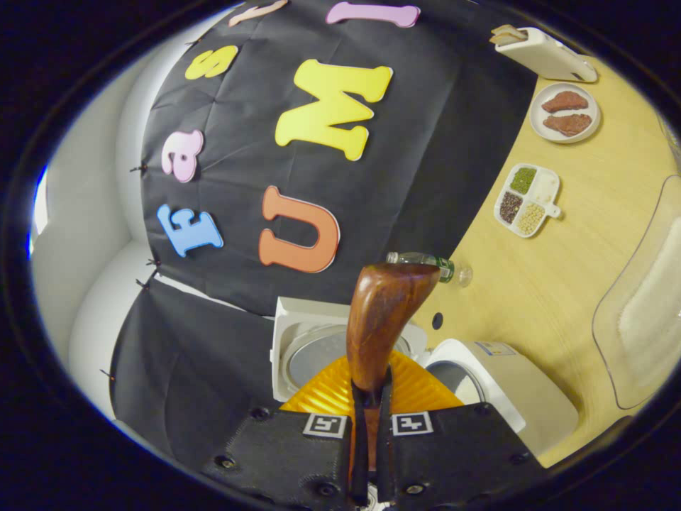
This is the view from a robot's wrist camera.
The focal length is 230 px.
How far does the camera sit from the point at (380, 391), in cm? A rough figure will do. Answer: approximately 9 centimetres
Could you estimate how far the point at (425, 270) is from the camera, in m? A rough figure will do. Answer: approximately 0.08 metres
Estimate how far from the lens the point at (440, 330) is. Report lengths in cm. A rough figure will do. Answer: approximately 58 centimetres
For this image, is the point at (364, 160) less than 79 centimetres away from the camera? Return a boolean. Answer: true
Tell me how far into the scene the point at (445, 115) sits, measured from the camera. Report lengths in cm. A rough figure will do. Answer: approximately 46 centimetres
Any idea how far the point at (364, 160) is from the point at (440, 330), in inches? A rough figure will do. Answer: approximately 24 inches
